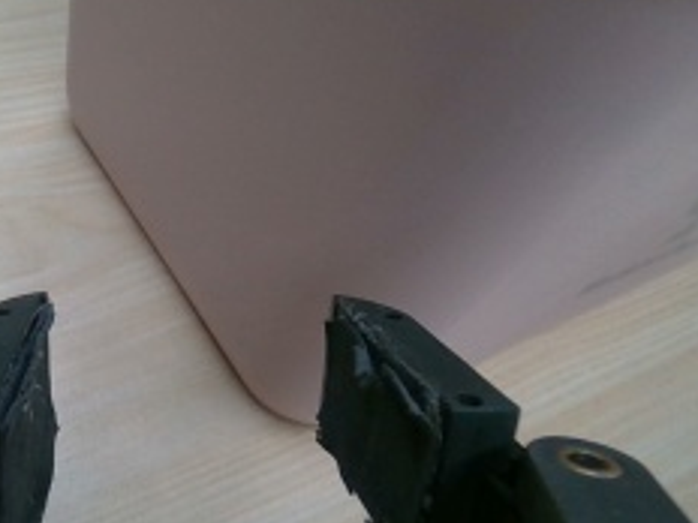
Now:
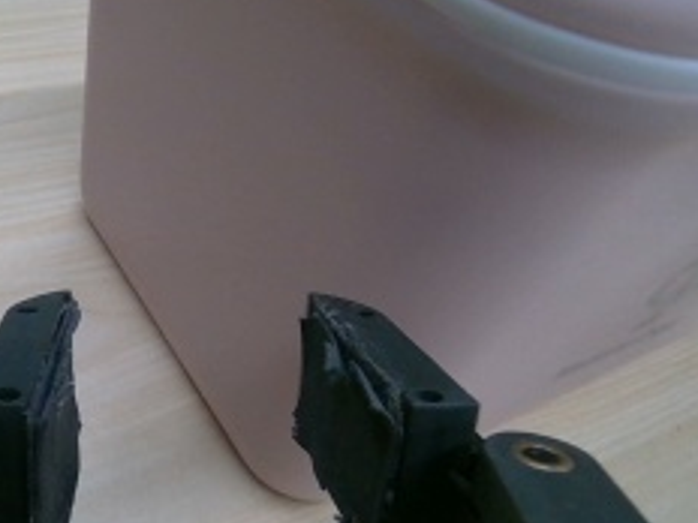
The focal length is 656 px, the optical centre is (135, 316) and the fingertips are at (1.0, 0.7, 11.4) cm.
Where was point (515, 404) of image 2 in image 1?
[529, 325]
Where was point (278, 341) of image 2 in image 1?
[283, 274]
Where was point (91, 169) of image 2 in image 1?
[77, 78]
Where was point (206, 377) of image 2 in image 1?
[204, 298]
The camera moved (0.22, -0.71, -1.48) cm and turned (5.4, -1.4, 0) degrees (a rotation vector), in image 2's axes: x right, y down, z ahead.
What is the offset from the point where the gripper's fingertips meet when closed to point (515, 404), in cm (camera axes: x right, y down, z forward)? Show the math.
In image 1: (529, 325)
Lens distortion: small
Corrected for the turn = (529, 325) rotated by (-5.4, 1.4, 0) degrees = (554, 388)
Disparity in x = 554 - 515 = 39 px
Pixels from centre = 554 - 135 = 419 px
Depth = (focal length × move right - pixels from centre × move ahead) / disparity = (656 × 0.22 - 419 × (-1.48)) / 39 = (144.32 - (-620.12)) / 39 = 764.44 / 39 = 19.6 cm
Right of the camera ≈ 11.5 cm
Down from the camera ≈ 2.7 cm
From the fingertips = (right, down, depth) - fingertips = (11.5, 2.7, 19.6) - (1.0, 0.7, 11.4) = (10.5, 2.0, 8.2) cm
Would the fingertips close on that exact spot? no
